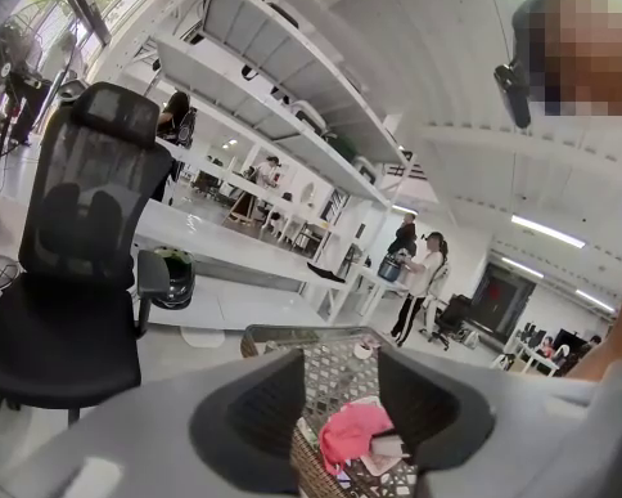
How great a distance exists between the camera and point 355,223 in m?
2.042

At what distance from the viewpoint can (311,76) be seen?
1.038 m

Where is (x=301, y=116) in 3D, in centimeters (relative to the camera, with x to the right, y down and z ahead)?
(-8.5, -85.8, 113.4)

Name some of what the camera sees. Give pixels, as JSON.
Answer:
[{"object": "cloth", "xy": [352, 433]}]

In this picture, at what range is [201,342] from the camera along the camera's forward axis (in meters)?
1.129

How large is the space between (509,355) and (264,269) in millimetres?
4583

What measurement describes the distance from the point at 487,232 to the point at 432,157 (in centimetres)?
283.0

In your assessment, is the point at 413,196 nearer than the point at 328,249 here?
No

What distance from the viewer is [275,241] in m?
4.184

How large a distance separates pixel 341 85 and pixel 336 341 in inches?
54.48

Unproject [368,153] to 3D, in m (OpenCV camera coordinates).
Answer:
(0.546, -0.958, 1.765)

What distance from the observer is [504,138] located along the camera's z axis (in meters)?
1.277

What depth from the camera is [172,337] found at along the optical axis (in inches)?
41.19

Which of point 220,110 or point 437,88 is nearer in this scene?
point 220,110

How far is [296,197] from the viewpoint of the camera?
4.733 m

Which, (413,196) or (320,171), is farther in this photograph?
(413,196)

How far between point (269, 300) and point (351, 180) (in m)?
1.262

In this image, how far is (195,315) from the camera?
1.095m
